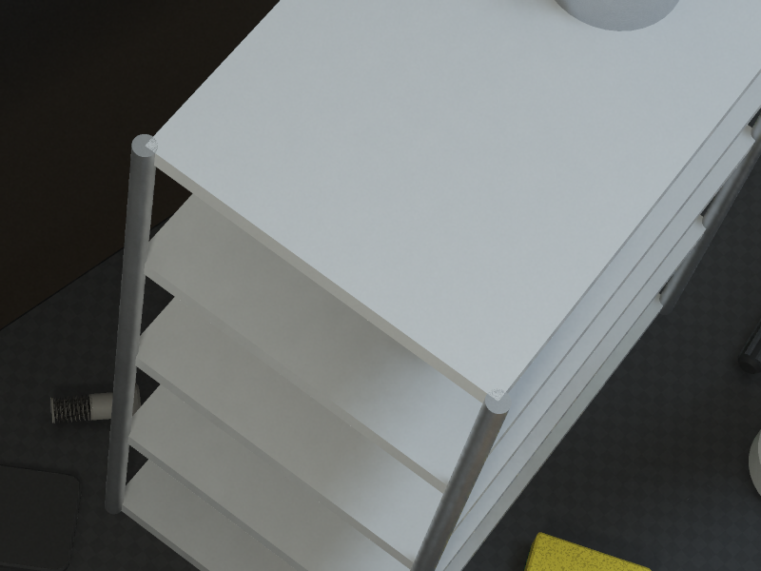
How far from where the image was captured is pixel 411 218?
1.272 meters

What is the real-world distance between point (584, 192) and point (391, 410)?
17.7 centimetres

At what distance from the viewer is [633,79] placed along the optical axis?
1.327 meters

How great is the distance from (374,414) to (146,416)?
12.26 inches

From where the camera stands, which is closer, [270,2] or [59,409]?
[59,409]

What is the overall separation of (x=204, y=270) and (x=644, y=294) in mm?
444

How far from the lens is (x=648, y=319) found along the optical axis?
186.9 cm

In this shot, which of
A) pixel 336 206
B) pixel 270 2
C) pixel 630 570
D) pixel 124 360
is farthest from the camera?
pixel 270 2

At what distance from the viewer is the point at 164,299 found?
6.029 ft

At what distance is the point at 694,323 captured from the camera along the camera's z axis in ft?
6.194

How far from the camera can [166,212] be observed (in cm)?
216.9

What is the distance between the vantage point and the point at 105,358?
1.811 m

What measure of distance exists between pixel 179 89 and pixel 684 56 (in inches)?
28.15

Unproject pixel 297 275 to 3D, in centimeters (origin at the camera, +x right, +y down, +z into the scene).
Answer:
(-4.8, -0.6, 139.8)

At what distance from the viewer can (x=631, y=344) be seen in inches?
73.12

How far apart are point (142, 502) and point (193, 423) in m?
0.137

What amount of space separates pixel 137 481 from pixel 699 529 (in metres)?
0.424

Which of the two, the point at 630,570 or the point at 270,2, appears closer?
the point at 630,570

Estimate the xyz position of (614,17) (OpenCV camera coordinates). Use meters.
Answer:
(0.129, -0.148, 1.327)

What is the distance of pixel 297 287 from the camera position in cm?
139.5

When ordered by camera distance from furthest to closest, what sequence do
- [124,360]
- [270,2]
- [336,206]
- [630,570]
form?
[270,2]
[630,570]
[124,360]
[336,206]

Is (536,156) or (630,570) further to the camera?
(630,570)

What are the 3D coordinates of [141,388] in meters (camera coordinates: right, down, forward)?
(-0.179, 0.077, 1.804)
